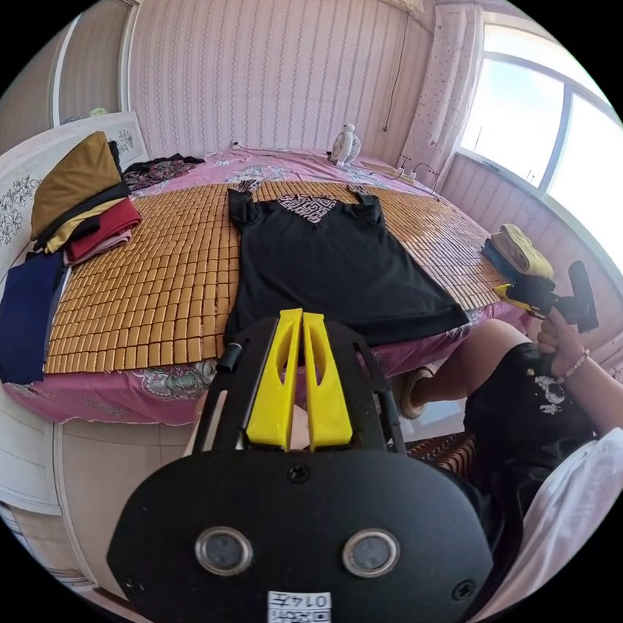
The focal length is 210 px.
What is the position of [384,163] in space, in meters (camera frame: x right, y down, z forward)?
(0.817, -1.630, 1.879)

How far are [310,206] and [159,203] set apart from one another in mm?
717

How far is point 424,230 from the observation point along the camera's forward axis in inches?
32.44

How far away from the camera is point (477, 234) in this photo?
0.999m

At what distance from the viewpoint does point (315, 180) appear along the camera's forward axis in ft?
3.479

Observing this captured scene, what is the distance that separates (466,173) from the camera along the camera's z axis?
4.926ft

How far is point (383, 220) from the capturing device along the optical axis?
2.495 feet

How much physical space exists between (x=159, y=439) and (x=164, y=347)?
2.334 ft

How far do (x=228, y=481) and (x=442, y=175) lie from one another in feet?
8.613

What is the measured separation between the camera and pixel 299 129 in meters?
1.714

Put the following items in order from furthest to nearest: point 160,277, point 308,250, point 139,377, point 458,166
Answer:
point 458,166, point 308,250, point 160,277, point 139,377

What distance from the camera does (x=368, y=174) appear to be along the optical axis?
1.365m

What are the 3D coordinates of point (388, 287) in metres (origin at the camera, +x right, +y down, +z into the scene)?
(0.198, -0.062, 0.515)

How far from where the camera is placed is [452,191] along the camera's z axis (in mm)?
1719

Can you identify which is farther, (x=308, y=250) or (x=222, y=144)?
(x=222, y=144)

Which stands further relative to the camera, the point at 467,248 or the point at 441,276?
the point at 467,248

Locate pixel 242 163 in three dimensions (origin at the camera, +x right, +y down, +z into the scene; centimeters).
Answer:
(-49.9, -108.1, 124.1)

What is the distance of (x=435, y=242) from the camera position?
2.488 ft

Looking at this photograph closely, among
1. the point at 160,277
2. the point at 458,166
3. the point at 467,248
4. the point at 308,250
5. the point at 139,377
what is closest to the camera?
the point at 139,377

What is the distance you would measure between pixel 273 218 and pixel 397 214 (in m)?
0.594

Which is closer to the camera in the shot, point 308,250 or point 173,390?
point 173,390

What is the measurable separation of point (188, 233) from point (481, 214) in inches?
92.70

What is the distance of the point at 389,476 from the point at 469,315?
67.6cm
